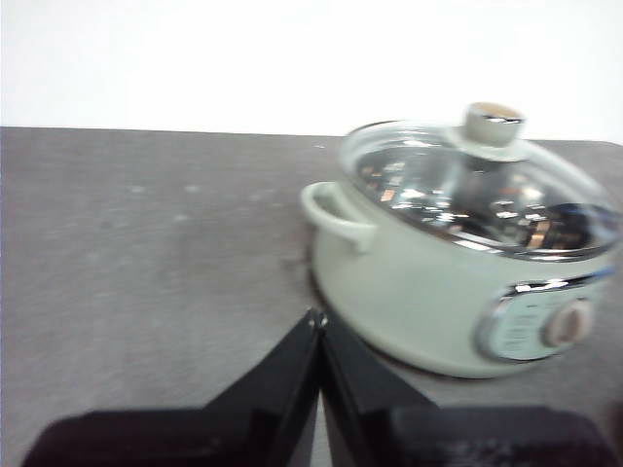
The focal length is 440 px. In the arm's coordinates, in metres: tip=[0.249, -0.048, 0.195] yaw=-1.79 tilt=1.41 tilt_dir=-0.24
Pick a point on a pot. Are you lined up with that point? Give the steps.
Pot: at (463, 242)
Spot straight below the gripper: below the image
Gap right in the image ≈ 0.101 m
Gap up in the image ≈ 0.143 m
Image right, in the arm's axes = (cos(yaw), sin(yaw)) = (cos(-1.79), sin(-1.79)) = (-0.217, -0.976)
Image up, in the arm's axes = (-sin(yaw), cos(yaw)) = (0.976, -0.217)
Move = gap right × image right + gap up × image up = 0.101 × (-0.217, -0.976) + 0.143 × (0.976, -0.217) = (0.118, -0.130) m
New position = tip + move = (0.249, -0.048) + (0.118, -0.130) = (0.367, -0.178) m
Length of the move = √(0.118² + (-0.130)²) = 0.176 m
Lined up (within 0.02 m)? 0.176 ≥ 0.02, so no
